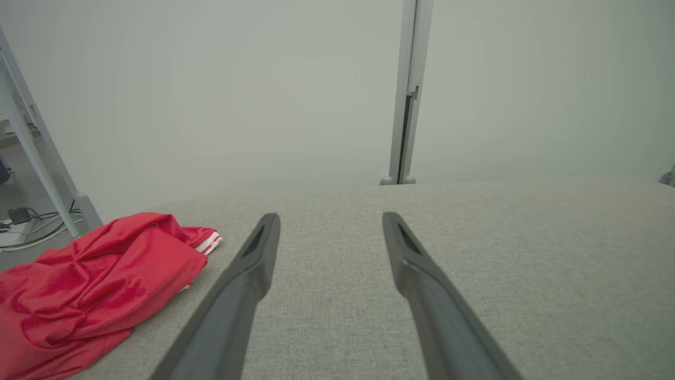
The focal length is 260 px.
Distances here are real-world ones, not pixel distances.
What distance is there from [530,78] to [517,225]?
0.575m

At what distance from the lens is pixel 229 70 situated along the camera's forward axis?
0.639m

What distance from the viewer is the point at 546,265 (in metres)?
0.272

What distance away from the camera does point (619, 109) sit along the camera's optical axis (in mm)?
729

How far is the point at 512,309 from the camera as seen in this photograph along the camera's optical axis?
22.9 cm

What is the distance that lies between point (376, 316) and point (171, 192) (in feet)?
2.616

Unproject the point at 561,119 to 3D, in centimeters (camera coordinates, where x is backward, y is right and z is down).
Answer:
(-74.1, 66.3, -24.5)

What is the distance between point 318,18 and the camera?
59.7 cm

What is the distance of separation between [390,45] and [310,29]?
7.83 inches

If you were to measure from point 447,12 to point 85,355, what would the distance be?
0.844 metres

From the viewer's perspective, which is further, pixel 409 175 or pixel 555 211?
pixel 409 175

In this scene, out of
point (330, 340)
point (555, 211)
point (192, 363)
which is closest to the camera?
point (192, 363)

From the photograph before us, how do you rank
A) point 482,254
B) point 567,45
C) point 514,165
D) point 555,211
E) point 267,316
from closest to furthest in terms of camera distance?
point 267,316 → point 482,254 → point 555,211 → point 567,45 → point 514,165

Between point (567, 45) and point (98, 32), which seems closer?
point (98, 32)

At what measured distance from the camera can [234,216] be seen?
1.283ft

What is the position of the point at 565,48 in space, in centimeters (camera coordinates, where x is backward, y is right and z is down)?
(-64.5, 59.7, -40.3)

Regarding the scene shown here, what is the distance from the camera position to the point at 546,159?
805 mm

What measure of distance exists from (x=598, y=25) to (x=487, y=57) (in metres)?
0.302

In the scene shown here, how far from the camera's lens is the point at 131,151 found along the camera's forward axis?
2.361 feet

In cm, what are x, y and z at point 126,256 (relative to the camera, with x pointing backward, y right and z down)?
(-24.2, -20.2, 5.2)

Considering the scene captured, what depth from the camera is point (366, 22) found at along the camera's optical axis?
60.7 centimetres

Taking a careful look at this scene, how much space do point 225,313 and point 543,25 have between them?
90.8 cm

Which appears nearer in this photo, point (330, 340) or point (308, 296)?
point (330, 340)
